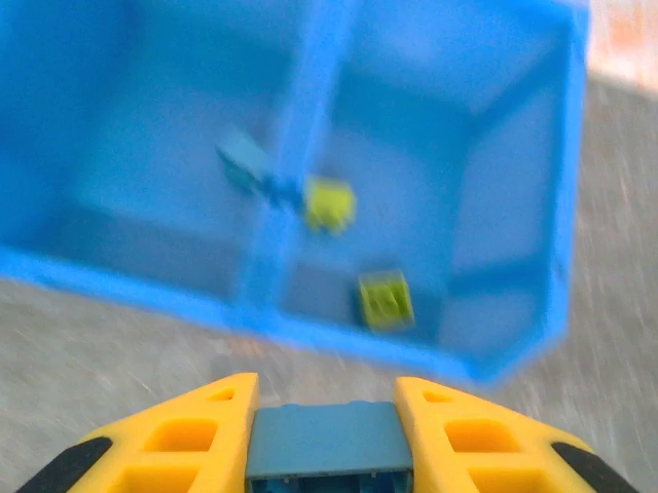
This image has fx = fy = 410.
1. I want to know how far the divider near 298,123 is from the surface at 33,278. Report lengths in millimetres. No need to be exact. Just the number.
165
2. Less than 130 mm between the lens and the divider near 298,123? Return a boolean.
False
3. In three-dimensional space, how far apart are the surface at 304,301 and the light blue brick near 329,440? Report lengths in millimetres. No need to be exact. Just the number.
219
4. Give me the depth of the light blue brick near 329,440. Report lengths in millimetres. No need to be exact. Just the number.
71
5. From the camera, how far is the surface at 519,434? Report lengths in millimetres. No need to be exact. Just the number.
64
